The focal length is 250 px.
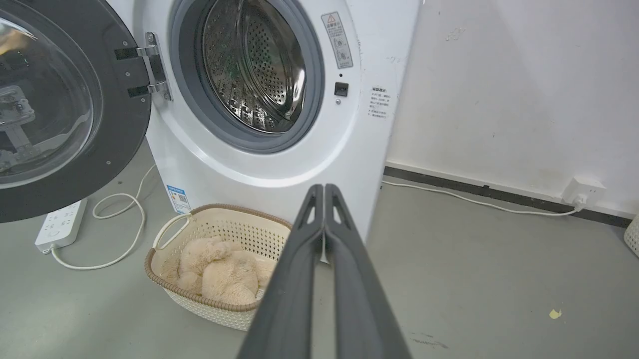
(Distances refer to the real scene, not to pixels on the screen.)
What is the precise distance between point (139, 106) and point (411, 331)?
0.78 metres

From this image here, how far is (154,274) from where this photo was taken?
1.556 ft

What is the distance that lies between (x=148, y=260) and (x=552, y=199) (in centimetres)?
126.7

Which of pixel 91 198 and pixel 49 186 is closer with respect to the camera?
pixel 49 186

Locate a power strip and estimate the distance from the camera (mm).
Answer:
(60,225), 730 mm

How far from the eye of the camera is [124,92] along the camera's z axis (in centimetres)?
48.3

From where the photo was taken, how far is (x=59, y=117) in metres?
0.41

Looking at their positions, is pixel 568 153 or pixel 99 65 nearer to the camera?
pixel 99 65

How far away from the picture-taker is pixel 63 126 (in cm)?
42.5

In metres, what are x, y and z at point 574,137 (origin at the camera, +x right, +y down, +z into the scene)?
(0.824, -0.123, 0.754)

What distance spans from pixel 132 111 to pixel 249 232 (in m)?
0.38

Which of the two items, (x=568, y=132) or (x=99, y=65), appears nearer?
(x=99, y=65)

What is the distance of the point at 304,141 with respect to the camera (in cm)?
49.6

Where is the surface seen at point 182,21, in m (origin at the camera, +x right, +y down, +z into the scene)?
(-0.256, -0.293, 0.454)

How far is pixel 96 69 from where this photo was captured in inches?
17.06

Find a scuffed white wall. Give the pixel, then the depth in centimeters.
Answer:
[499,90], 76.3 centimeters

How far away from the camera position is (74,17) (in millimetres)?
384

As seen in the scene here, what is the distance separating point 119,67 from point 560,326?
1130 mm

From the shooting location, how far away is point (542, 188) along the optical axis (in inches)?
34.33
